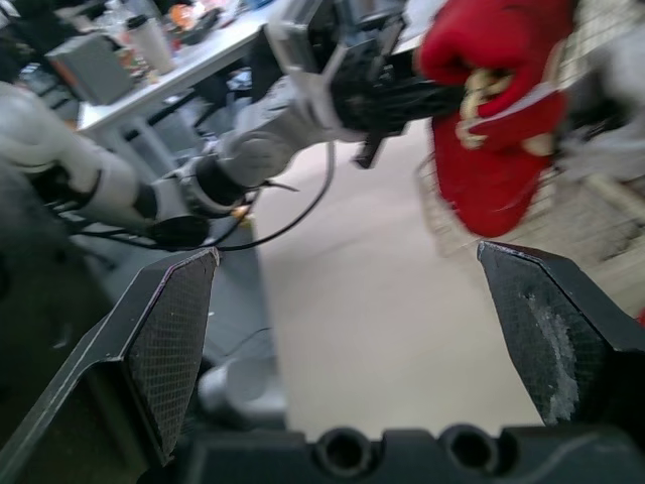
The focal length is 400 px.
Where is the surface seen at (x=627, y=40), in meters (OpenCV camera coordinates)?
(0.130, -0.085, 0.168)

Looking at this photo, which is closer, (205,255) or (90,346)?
(90,346)

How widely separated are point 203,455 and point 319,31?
258mm

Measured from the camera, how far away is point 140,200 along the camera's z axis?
387 millimetres

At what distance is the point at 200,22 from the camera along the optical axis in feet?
4.47

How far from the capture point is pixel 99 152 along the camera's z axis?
0.36m

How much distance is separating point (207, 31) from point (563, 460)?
157.6 centimetres

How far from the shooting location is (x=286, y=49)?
0.845 ft

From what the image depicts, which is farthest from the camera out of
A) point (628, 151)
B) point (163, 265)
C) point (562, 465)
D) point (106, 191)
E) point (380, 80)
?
point (106, 191)

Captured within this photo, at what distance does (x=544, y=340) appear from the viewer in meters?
0.07

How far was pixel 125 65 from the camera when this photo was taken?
1.20 meters

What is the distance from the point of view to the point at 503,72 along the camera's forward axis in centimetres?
18.2

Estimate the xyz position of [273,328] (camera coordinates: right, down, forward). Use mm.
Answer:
(-51, 90, 399)

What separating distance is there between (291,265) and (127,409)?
38.0 cm

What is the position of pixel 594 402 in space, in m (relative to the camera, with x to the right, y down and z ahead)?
(0.043, 0.026, 0.061)

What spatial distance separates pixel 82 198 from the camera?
33.7 cm

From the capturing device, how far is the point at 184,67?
1.21 metres

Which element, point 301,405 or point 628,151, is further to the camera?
point 301,405

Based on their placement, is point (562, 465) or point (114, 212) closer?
point (562, 465)

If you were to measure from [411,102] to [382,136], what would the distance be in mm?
44

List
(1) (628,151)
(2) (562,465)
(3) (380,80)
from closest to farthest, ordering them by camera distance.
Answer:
(2) (562,465) → (1) (628,151) → (3) (380,80)

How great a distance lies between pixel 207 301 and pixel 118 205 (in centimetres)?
31.7

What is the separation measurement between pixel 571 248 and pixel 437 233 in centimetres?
11.8
